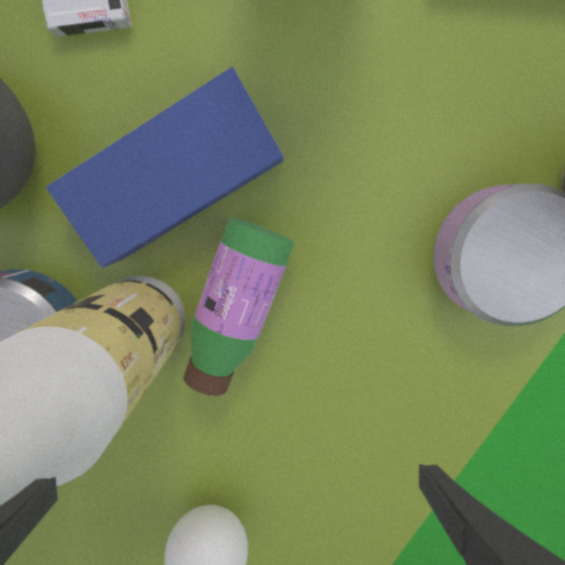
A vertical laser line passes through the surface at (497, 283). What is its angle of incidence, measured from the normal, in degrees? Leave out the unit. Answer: 0
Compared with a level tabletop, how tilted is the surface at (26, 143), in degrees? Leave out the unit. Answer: 77
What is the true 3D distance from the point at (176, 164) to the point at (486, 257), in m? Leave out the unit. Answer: 0.18
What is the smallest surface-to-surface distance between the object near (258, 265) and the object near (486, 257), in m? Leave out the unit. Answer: 0.09
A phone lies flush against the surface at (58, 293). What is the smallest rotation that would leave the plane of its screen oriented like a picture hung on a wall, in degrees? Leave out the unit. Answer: 0
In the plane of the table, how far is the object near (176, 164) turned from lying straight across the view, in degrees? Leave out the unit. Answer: 30
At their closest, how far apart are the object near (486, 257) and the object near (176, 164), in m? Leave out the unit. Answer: 0.11
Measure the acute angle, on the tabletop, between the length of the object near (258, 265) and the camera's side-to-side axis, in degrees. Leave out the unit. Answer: 69
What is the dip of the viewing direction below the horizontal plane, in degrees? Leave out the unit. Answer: 78
